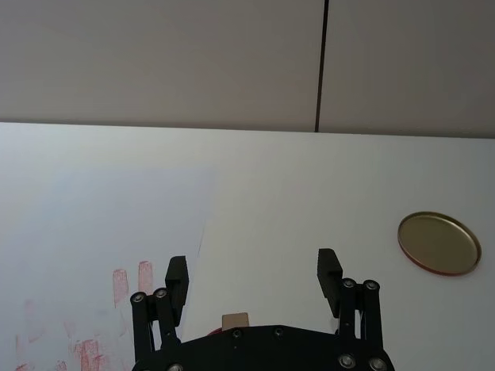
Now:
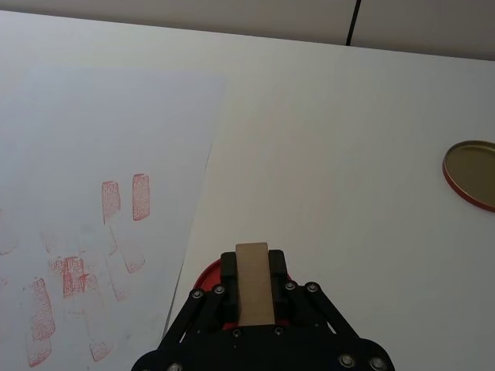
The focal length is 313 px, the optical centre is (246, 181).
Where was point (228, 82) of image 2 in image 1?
[216, 174]
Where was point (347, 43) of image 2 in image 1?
[316, 129]
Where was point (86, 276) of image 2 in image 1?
[100, 356]
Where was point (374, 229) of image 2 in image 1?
hidden
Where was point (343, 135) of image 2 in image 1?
[313, 215]
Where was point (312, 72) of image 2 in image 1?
[286, 160]
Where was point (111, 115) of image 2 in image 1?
[120, 210]
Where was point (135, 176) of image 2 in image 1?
[140, 263]
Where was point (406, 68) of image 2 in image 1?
[365, 150]
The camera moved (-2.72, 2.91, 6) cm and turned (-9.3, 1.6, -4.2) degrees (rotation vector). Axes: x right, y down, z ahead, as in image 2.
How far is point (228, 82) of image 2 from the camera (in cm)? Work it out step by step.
In image 1: (216, 174)
Lens distortion: small
Without the rotation = (216, 174) rotated by (9.3, -1.6, 4.2) degrees = (209, 120)
Parallax in y = 120 - 82 = 38 px
Pixels from centre = 120 - 181 = -61 px
Depth = (focal length * move down - pixels from centre * move ahead) / parallax = (313 * 2.91 - (-61) * 6) / 38 = (910.83 - (-366)) / 38 = 1276.83 / 38 = 33.6 cm
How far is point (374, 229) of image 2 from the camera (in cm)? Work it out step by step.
In image 1: hidden, so can't triangulate
Depth ≈ 25.4 cm
